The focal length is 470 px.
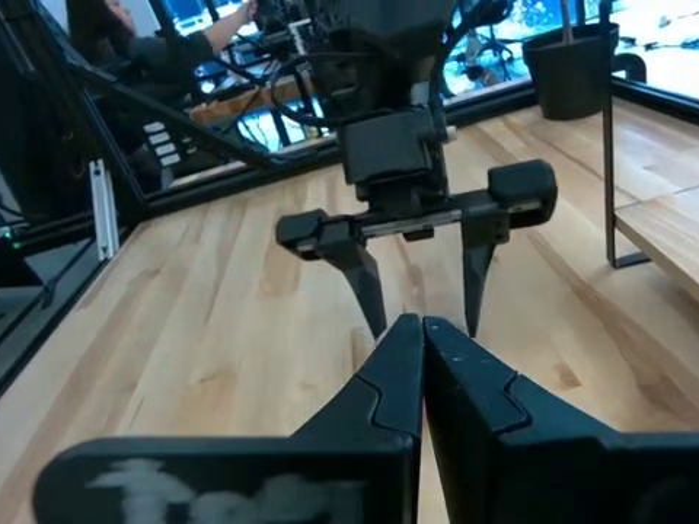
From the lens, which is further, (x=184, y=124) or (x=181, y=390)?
(x=184, y=124)

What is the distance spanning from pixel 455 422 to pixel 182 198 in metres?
0.739

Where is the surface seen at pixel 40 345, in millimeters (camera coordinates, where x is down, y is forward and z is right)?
(86, 505, -316)

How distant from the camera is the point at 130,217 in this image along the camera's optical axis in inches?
29.51

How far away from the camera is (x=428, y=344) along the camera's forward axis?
3.53 inches

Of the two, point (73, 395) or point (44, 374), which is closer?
point (73, 395)

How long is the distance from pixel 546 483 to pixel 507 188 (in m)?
0.251

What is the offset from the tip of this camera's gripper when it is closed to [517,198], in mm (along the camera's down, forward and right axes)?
(-55, 166, 82)

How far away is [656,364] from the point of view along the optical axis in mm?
254

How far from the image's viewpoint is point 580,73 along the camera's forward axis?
563 millimetres

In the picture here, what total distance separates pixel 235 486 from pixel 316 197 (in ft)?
2.006

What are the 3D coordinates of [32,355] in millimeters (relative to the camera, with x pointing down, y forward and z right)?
(93, 490, -314)

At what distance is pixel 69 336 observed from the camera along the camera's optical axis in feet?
1.645

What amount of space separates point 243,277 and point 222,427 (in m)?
0.203

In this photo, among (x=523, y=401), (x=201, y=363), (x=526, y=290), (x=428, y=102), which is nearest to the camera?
(x=523, y=401)

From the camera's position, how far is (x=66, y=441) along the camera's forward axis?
0.358 metres

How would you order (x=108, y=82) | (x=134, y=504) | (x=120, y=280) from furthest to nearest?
(x=108, y=82) > (x=120, y=280) > (x=134, y=504)

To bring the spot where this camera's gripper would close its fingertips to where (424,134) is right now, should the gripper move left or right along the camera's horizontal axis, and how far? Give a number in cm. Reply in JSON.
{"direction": "right", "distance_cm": 2.3}

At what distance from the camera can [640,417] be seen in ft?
0.757

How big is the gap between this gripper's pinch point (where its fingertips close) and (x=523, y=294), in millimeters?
257

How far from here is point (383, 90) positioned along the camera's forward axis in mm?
302

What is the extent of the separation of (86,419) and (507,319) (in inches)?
12.75

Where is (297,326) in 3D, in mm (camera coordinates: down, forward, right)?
(53, 395, -42)

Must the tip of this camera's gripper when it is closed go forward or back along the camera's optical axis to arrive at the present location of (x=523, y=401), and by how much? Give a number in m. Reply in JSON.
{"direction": "back", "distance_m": 0.044}

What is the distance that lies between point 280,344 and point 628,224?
0.880 feet

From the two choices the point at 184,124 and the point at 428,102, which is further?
the point at 184,124

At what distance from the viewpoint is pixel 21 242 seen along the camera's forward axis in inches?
31.23
